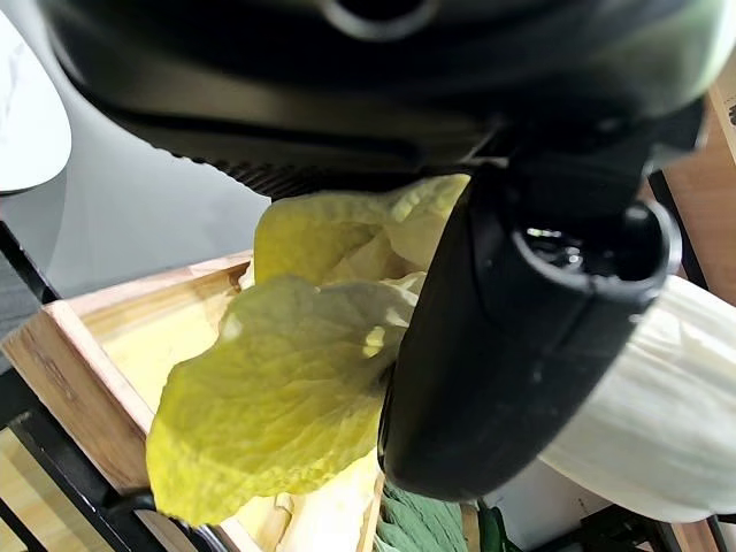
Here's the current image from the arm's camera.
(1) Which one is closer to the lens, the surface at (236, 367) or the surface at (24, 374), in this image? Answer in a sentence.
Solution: Checking the surface at (236, 367) against the surface at (24, 374), the one with less depth is the surface at (236, 367).
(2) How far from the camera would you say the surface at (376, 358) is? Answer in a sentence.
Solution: The distance from the camera to the surface at (376, 358) is 0.091 meters.
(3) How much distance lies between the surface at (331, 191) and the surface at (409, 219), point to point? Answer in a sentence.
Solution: Between the surface at (331, 191) and the surface at (409, 219), the distance is 0.020 meters.
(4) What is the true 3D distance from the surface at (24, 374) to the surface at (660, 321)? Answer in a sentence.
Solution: The actual distance between the surface at (24, 374) and the surface at (660, 321) is close to 0.370 meters.
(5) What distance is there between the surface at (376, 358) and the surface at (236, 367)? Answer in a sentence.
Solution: In the real scene, the surface at (376, 358) and the surface at (236, 367) are separated by 0.035 meters, point to point.
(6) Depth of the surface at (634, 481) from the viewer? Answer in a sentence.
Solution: From the lens, the surface at (634, 481) is about 0.092 meters away.
